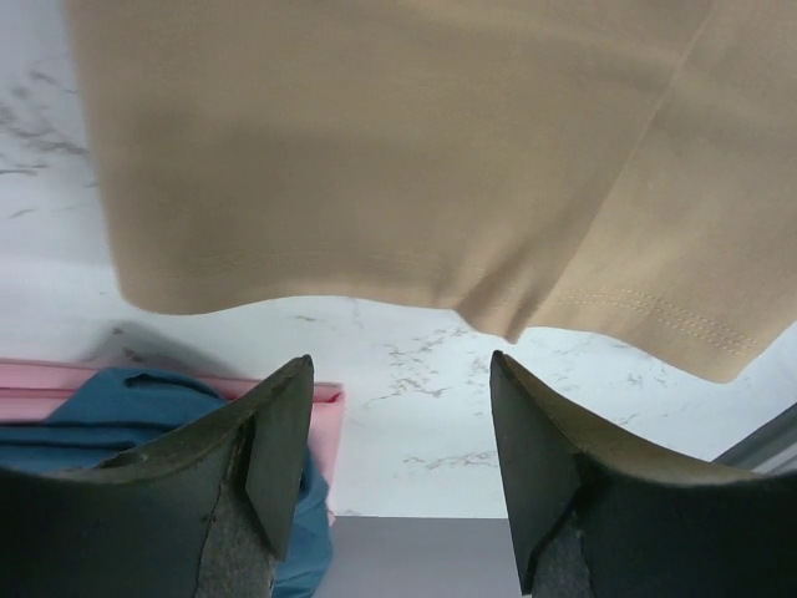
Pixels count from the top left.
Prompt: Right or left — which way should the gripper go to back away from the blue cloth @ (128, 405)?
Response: right

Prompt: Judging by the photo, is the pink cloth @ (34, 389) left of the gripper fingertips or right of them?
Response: left

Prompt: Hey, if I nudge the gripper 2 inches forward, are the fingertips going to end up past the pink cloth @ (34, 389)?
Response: yes

